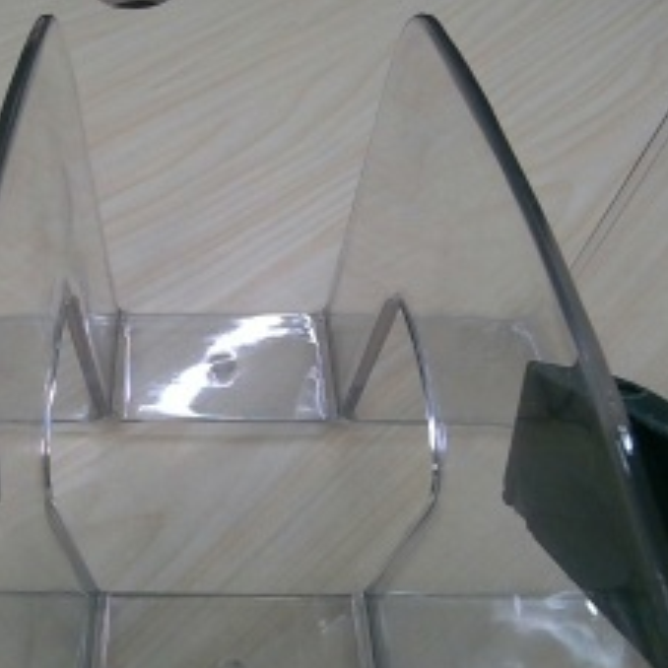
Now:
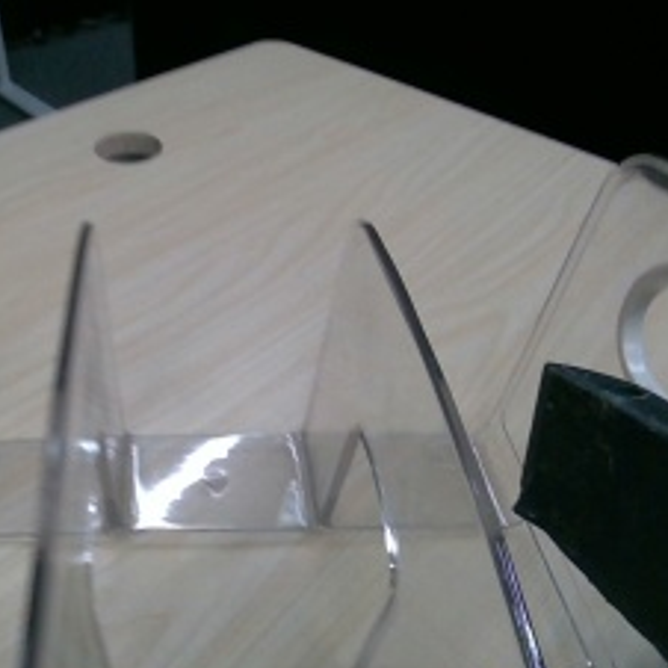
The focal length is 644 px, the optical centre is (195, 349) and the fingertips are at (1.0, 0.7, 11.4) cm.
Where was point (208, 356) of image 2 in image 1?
[218, 226]
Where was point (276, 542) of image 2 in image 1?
[291, 436]
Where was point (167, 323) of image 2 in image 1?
[172, 189]
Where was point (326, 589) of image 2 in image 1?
[346, 491]
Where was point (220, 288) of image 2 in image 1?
[236, 149]
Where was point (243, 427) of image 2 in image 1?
[256, 306]
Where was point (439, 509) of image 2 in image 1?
[488, 402]
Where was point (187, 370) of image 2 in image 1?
[193, 243]
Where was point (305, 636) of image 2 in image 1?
[320, 544]
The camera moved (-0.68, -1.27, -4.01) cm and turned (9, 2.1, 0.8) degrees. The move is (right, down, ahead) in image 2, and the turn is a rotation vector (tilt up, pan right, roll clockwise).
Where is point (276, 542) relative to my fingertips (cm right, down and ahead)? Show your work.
Match in image 1: (291, 436)
Lens distortion: small
With the camera's turn undone = (291, 436) rotated by (-9, -2.1, -0.8) degrees = (272, 540)
Disparity in x = 272 − 276 = -4 px, too small to triangulate
Depth by eye ≈ 25.0 cm
Right of the camera = (x − centre x) × depth ÷ focal length = (276 − 195) × 25.0 ÷ 644 = 3.1 cm
Down from the camera = (y − centre y) × depth ÷ focal length = (542 − 349) × 25.0 ÷ 644 = 7.5 cm
From the fingertips = (right, down, depth) − fingertips = (3.1, 7.5, 25.0) − (1.0, 0.7, 11.4) = (2.1, 6.8, 13.6) cm
Between the fingers? no
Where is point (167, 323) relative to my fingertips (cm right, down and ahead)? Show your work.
Match in image 1: (172, 189)
Lens distortion: small
With the camera's turn undone = (172, 189) rotated by (-9, -2.1, -0.8) degrees = (148, 293)
Disparity in y = 293 − 323 = -30 px
Pixels from centre = 293 − 349 = -56 px
Depth = (focal length × move down − pixels from centre × move ahead) ÷ disparity = (644 × (-1.27) − (-56) × (-4.01)) ÷ (-30) = (-817.88 − 224.56) ÷ (-30) = -1042.44 ÷ (-30) = 34.7 cm
Right of the camera = (x − centre x) × depth ÷ focal length = (167 − 195) × 34.7 ÷ 644 = -1.5 cm
Down from the camera = (y − centre y) × depth ÷ focal length = (323 − 349) × 34.7 ÷ 644 = -1.4 cm
From the fingertips = (right, down, depth) − fingertips = (-1.5, -1.4, 34.7) − (1.0, 0.7, 11.4) = (-2.5, -2.1, 23.3) cm
Between the fingers? no
